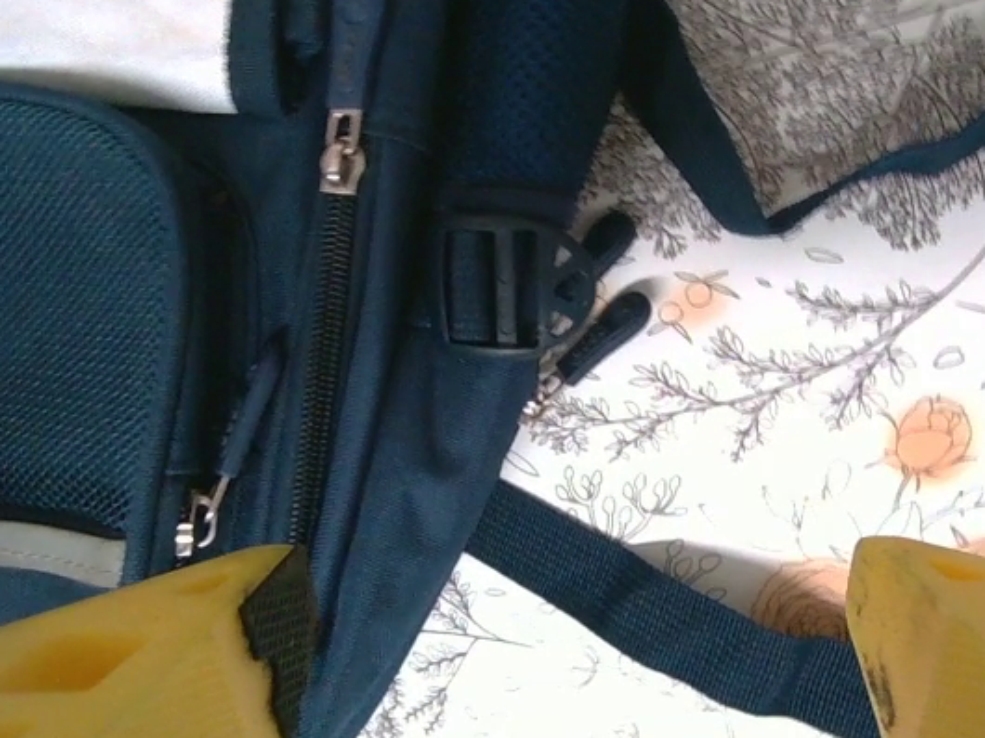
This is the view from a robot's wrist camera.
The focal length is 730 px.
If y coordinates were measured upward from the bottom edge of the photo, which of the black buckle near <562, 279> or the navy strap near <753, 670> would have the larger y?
The black buckle.
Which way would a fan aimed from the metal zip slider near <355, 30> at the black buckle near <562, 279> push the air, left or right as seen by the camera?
Right.
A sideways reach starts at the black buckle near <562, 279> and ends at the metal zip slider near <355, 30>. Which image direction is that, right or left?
Left.
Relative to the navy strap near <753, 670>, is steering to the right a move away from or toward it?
Toward.
